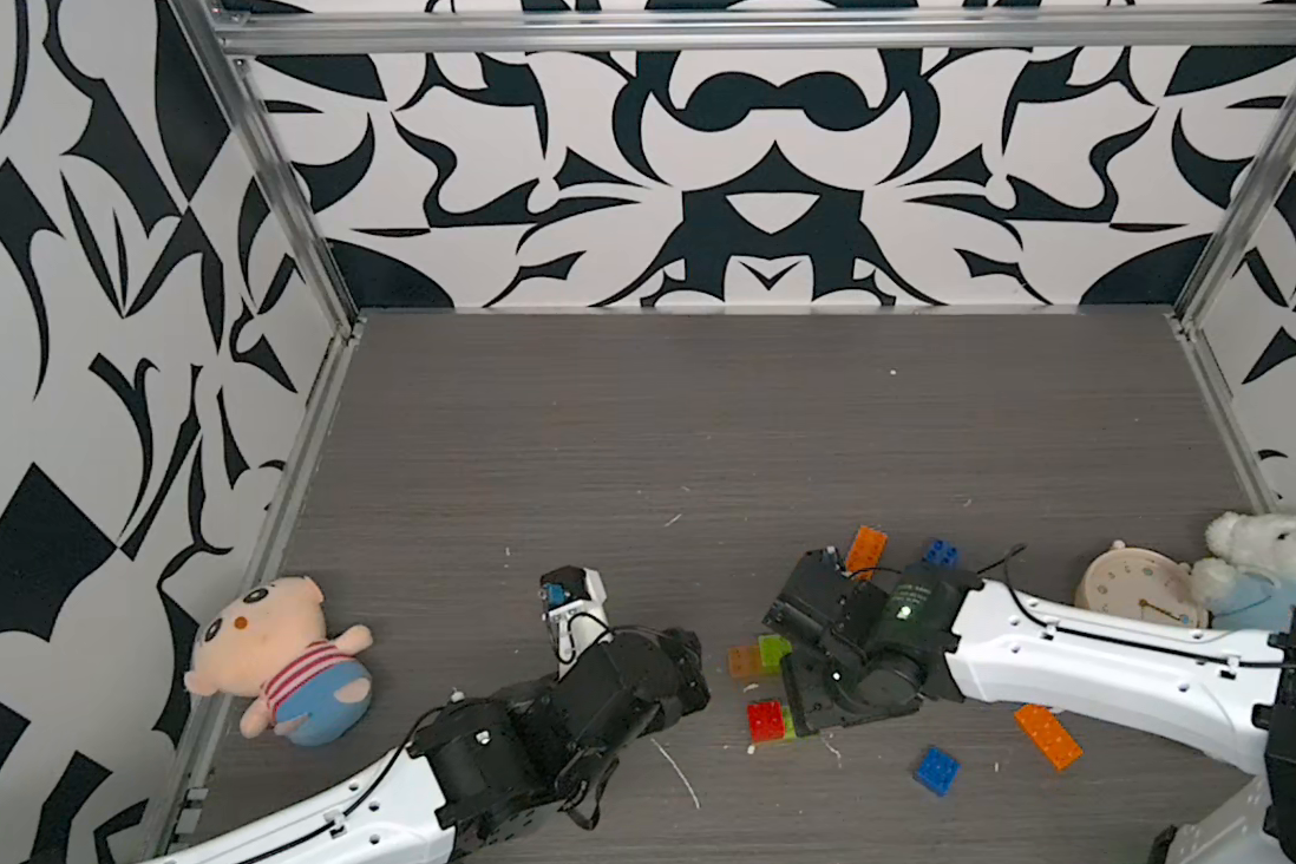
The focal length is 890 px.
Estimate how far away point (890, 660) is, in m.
0.58
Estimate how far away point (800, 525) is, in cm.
101.6
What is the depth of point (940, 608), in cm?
58.7
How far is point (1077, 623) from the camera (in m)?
0.53
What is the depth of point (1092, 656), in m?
0.51
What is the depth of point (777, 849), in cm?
80.9
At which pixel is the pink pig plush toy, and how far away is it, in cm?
(311, 682), 82.7 cm
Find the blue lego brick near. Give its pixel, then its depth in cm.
(938, 772), 82.9 cm
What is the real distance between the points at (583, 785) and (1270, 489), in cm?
93.5
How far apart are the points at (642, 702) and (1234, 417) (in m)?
0.96
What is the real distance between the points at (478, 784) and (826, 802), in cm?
40.6
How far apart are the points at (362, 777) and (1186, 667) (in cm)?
47.1
